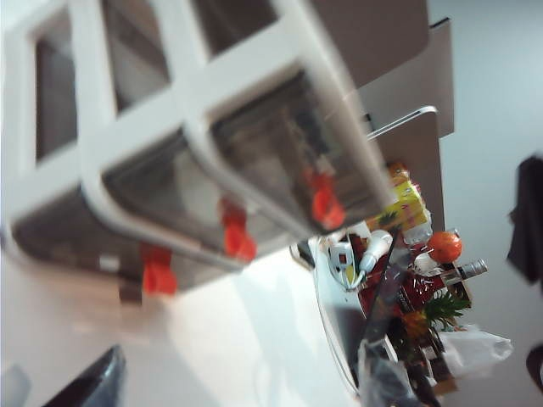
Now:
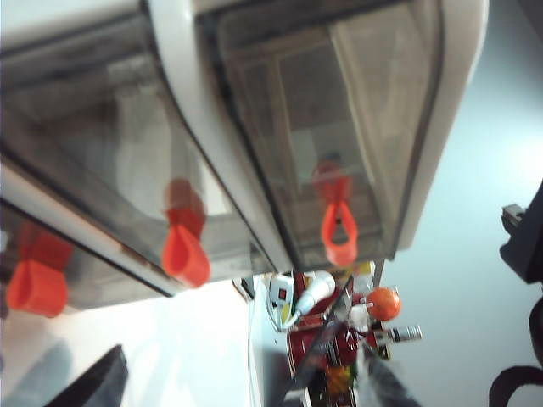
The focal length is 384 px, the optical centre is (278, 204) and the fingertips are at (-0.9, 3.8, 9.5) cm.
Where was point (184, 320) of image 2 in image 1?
[260, 291]
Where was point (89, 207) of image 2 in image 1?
[176, 227]
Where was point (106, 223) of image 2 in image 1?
[188, 234]
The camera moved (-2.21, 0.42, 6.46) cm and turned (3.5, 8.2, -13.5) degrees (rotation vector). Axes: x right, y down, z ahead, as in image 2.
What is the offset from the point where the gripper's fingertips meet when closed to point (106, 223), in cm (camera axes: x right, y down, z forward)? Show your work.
Match in image 1: (188, 234)
Lens distortion: small
Corrected for the turn = (188, 234) rotated by (-3.5, -8.2, 13.5) degrees = (120, 230)
Parallax in x = 120 - 106 = 14 px
Pixels from centre = 120 - 278 = -158 px
Depth = (focal length * move right - pixels from centre * move ahead) / parallax = (384 * (-2.21) - (-158) * 6.46) / 14 = (-848.64 - (-1020.68)) / 14 = 172.04 / 14 = 12.3 cm
Right of the camera = (x - centre x) * depth / focal length = (106 - 278) * 12.3 / 384 = -5.5 cm
Down from the camera = (y - centre y) * depth / focal length = (223 - 204) * 12.3 / 384 = 0.6 cm
Offset = (right, down, depth) - fingertips = (-5.5, 0.6, 12.3) - (-0.9, 3.8, 9.5) = (-4.6, -3.2, 2.8) cm
Between the fingers? no
